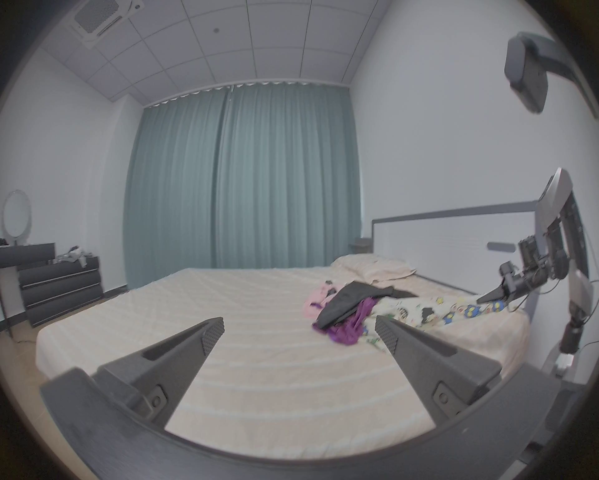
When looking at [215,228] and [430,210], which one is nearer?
[430,210]

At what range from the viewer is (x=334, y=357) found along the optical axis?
0.383 m

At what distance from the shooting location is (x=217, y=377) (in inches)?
11.46

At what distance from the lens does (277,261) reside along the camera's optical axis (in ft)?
5.961

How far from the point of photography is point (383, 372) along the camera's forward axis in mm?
300

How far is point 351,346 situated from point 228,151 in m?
2.148

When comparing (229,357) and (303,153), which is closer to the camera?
(229,357)

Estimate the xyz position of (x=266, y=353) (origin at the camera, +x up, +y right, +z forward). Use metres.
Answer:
(-0.327, -0.094, 0.402)

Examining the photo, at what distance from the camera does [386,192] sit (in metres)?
1.389

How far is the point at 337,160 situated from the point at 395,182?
869 millimetres

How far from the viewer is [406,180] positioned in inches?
43.06

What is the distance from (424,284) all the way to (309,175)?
1578 mm

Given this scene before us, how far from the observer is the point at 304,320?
597 millimetres

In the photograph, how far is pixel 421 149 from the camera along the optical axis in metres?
0.879

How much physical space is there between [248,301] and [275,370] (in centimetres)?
47.1

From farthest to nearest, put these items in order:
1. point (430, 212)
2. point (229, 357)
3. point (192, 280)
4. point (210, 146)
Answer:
point (210, 146) → point (192, 280) → point (430, 212) → point (229, 357)

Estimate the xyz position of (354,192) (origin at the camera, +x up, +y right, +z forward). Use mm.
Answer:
(584, 685, 1904)

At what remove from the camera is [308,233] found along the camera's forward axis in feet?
6.073

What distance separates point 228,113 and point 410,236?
2.481m

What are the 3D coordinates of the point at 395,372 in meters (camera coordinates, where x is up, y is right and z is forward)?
(-0.326, 0.238, 0.290)

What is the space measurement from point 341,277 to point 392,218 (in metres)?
0.703

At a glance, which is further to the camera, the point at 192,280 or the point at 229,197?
the point at 229,197

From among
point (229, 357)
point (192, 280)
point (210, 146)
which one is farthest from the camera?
point (210, 146)
